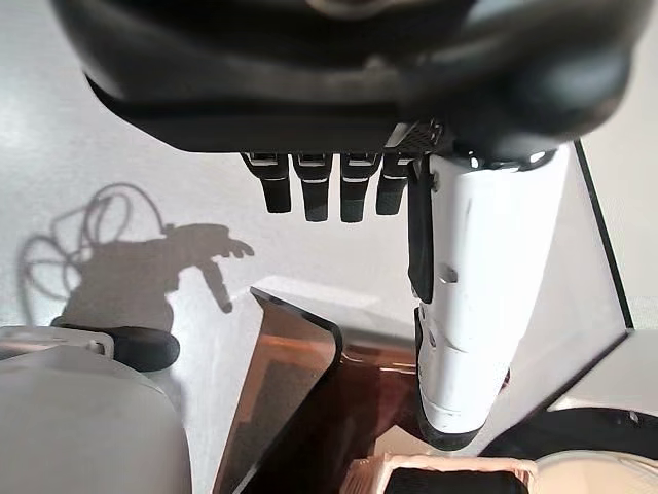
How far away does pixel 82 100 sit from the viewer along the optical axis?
21.37 inches

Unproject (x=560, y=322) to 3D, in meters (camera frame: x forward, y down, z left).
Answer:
(1.191, 0.286, -0.797)

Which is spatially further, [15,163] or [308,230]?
[308,230]

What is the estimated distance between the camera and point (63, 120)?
1.726ft

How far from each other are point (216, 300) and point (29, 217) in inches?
11.65

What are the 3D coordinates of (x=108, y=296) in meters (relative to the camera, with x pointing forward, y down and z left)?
(0.524, 0.085, 0.359)

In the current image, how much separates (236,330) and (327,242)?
0.257 m

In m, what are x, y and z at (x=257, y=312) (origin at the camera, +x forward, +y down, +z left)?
(0.635, 0.133, 0.152)

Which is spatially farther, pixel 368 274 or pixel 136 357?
pixel 368 274

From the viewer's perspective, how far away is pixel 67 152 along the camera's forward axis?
0.523 meters

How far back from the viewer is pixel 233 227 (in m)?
0.634

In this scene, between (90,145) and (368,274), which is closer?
(90,145)

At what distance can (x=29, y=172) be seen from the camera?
497 millimetres

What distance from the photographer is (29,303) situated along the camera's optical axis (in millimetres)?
478

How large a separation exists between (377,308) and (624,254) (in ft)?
3.988

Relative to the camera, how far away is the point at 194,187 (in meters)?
0.610

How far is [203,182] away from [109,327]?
0.283 metres

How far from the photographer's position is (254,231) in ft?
2.143

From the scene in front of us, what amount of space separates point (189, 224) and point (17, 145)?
261mm

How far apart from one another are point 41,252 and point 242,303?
306 millimetres

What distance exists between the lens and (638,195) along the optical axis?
4.051ft
